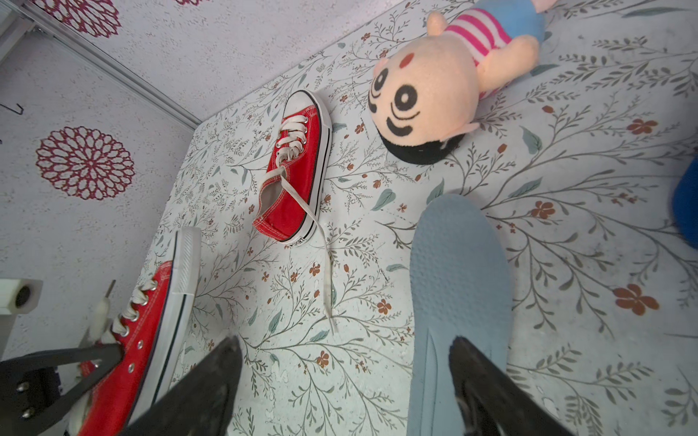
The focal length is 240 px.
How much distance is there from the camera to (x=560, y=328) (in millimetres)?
178

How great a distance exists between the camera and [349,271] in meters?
0.288

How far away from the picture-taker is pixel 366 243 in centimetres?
28.9

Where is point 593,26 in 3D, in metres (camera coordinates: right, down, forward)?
(0.243, -0.170, 0.238)

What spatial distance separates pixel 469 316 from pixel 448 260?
0.150ft

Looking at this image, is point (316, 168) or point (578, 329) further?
point (316, 168)

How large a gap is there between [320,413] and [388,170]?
0.261 metres

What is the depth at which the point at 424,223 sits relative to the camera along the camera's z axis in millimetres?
249

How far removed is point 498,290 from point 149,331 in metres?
0.340

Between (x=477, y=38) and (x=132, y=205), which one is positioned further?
(x=132, y=205)

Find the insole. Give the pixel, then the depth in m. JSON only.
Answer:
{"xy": [457, 271], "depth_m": 0.218}

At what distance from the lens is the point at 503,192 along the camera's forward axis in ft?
0.754

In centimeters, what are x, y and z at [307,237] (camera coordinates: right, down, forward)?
(-5.3, 3.0, 33.3)

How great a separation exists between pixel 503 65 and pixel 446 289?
0.187 meters

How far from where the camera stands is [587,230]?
188mm

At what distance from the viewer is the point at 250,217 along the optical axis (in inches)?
17.23

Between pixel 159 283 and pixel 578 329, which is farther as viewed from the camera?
pixel 159 283

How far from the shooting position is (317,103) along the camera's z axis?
0.389m
